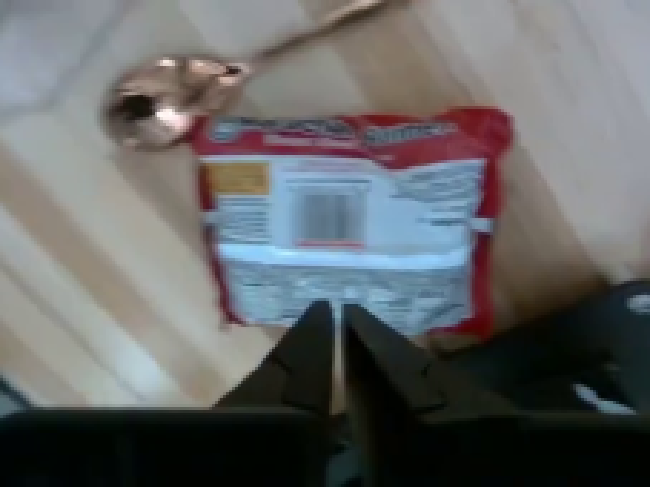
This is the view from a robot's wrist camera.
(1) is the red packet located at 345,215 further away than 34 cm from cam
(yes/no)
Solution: no
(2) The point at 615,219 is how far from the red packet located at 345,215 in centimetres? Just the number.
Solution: 12.5
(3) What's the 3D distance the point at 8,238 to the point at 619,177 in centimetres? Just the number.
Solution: 34.4
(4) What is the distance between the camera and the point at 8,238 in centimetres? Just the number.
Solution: 27.3
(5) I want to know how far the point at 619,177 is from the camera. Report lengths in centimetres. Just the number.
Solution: 19.9
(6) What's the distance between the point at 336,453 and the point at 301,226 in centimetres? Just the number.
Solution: 15.7
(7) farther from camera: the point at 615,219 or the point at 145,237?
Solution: point at 145,237
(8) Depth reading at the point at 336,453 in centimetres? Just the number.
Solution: 26.7
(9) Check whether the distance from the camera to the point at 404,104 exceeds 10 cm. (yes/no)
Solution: yes
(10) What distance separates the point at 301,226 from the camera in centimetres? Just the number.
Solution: 18.8
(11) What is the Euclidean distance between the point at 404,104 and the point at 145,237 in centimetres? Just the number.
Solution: 16.3
